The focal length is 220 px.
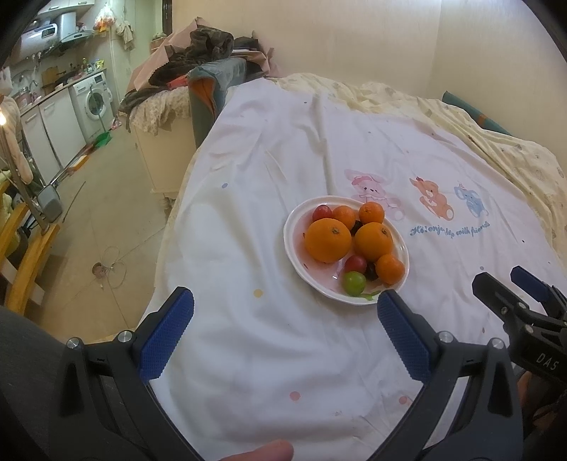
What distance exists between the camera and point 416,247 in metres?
0.327

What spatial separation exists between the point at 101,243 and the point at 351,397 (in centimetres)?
121.7

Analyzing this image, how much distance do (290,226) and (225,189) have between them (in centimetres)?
11.8

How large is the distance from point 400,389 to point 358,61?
5.897 ft

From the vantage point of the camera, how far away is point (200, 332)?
19.8 cm

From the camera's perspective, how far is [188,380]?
0.528 feet

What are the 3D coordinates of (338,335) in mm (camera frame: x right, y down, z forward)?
(62, 127, 230)

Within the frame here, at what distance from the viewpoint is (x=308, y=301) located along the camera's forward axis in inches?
9.99

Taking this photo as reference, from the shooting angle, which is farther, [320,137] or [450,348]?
[320,137]

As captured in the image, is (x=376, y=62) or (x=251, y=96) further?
(x=376, y=62)

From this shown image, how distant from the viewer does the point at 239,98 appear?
1.606 ft

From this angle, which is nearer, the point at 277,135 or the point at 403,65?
the point at 277,135

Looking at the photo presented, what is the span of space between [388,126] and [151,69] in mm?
903

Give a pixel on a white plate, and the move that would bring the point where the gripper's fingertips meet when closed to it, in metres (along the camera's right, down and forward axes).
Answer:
[294,227], offset (0.013, -0.036, 0.186)

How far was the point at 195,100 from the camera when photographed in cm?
42.1

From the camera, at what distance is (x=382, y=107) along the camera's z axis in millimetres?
865

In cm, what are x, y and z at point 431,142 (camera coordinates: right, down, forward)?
(55.3, -32.5, 64.8)

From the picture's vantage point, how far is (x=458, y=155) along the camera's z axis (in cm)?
62.6

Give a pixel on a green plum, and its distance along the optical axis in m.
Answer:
[354, 282], 0.258 m

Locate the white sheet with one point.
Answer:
(283, 354)
